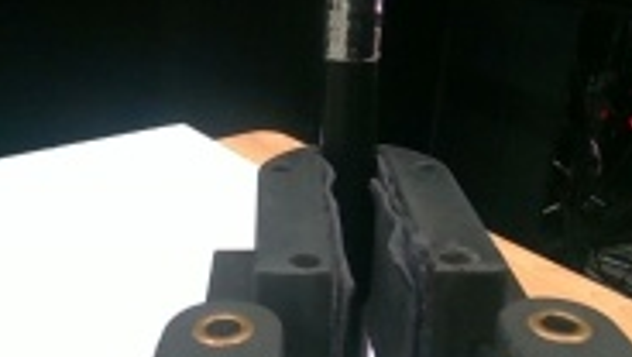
<question>Need depth of the surface at (60, 104) from the camera.
A: 9989 mm
B: 1087 mm
C: 4768 mm
D: 2276 mm</question>
<answer>B</answer>
<question>I'm checking: the surface at (252, 142) further than 300 mm from the camera?
A: Yes
B: No</question>
<answer>A</answer>
<question>How far is the surface at (49, 231) from me, looking through this camera?
A: 479 mm
B: 218 mm</question>
<answer>A</answer>
<question>At what distance from the camera does the surface at (53, 303) appear?
A: 790 mm
B: 404 mm</question>
<answer>B</answer>
